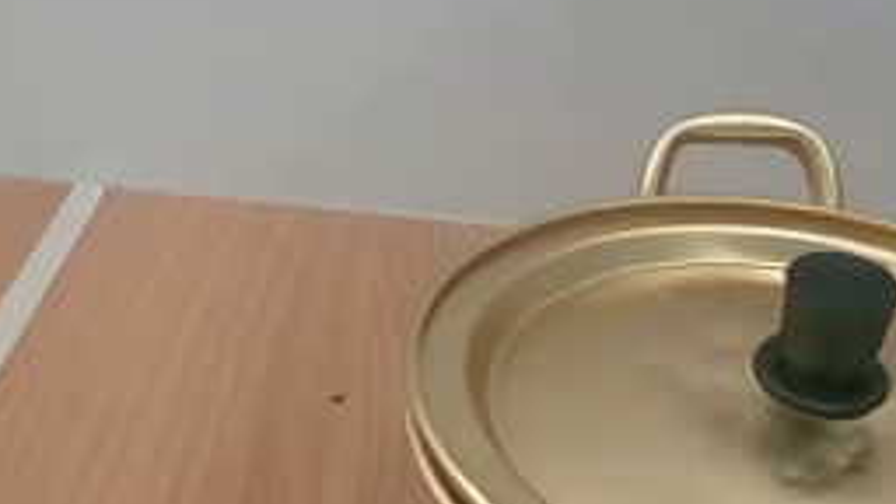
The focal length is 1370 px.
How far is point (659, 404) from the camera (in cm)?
27.3
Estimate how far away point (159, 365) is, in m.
0.403
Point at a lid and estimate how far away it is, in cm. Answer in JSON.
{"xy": [803, 432], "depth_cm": 26.6}
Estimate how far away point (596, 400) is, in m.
0.277
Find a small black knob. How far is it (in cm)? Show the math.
Pixel: (820, 362)
Edge pixels: (811, 410), (862, 257)
Apparent size = √((862 - 811)² + (410 - 257)²) = 161 px
Actual size ≈ 3.2 cm
Depth = focal length · actual size / apparent size = 1370 · 3.2 / 161 = 27.2 cm
